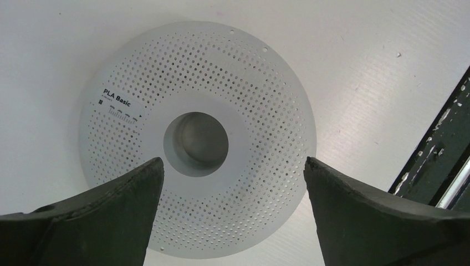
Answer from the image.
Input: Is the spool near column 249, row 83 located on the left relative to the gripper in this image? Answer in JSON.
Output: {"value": false}
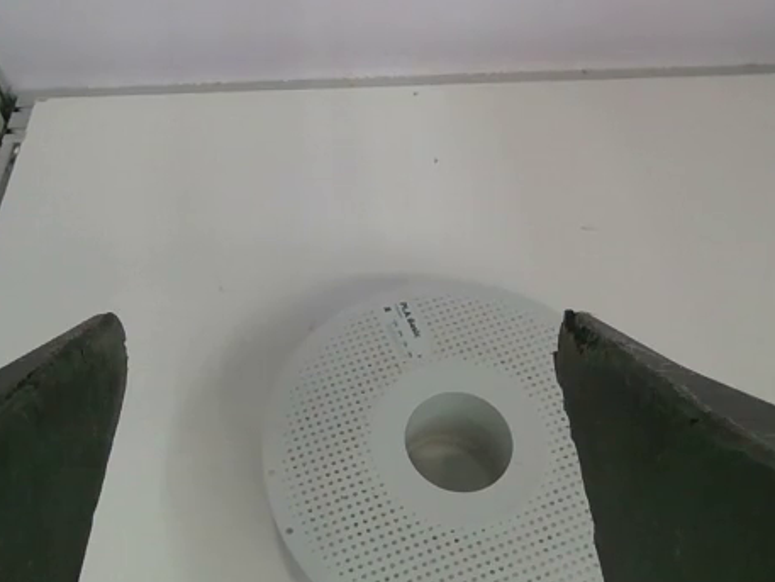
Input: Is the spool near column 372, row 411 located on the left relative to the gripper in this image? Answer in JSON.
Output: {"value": false}
